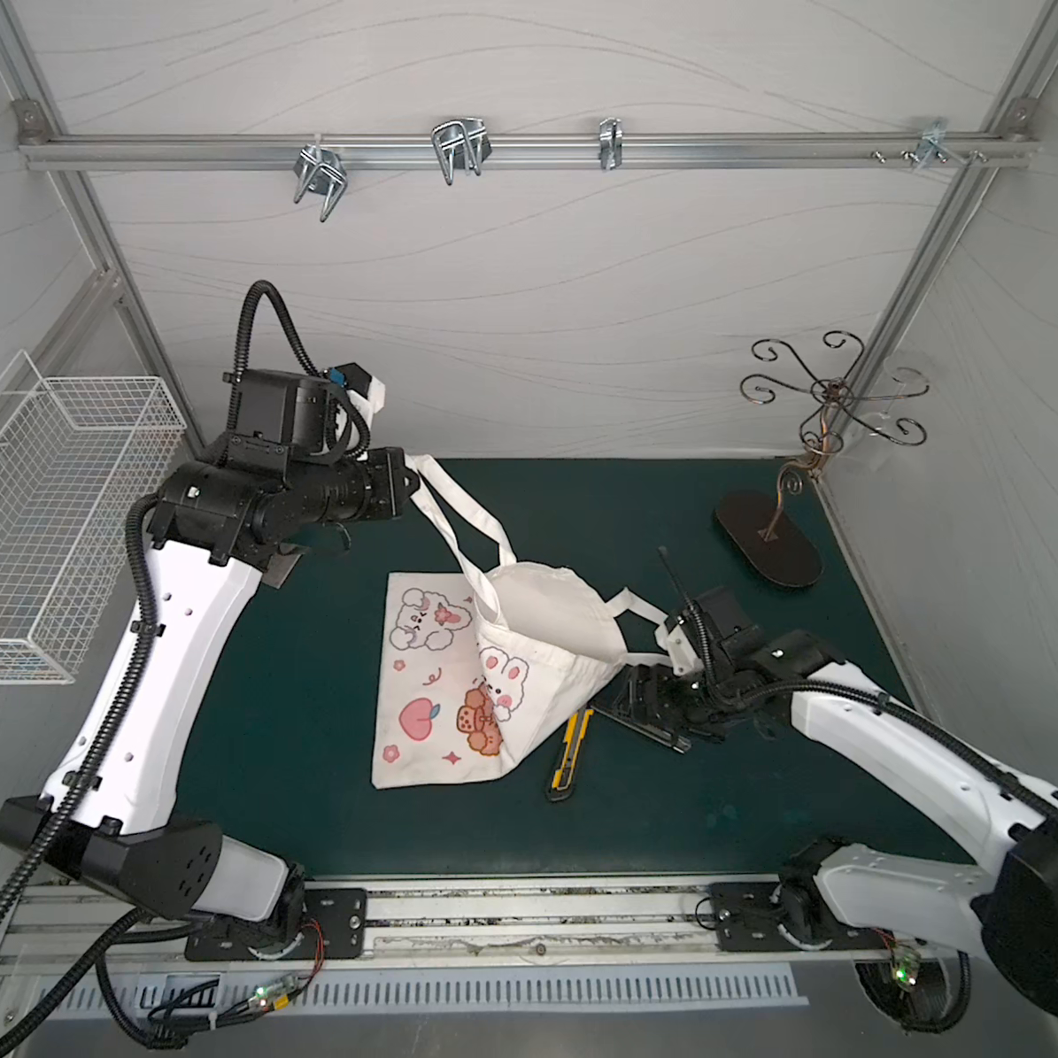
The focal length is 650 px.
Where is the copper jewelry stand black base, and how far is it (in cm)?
(748, 521), 111.4 cm
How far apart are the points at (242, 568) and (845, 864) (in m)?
0.625
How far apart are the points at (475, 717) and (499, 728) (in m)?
0.091
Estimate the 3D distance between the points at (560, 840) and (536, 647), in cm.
25.8
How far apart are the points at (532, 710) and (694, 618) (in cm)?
26.1
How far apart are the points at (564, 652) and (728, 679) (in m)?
0.234
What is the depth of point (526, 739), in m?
0.825
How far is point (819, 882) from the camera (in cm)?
64.0
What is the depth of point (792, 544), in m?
1.103
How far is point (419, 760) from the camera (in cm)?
86.9
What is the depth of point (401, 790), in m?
0.840
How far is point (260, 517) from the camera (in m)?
0.448
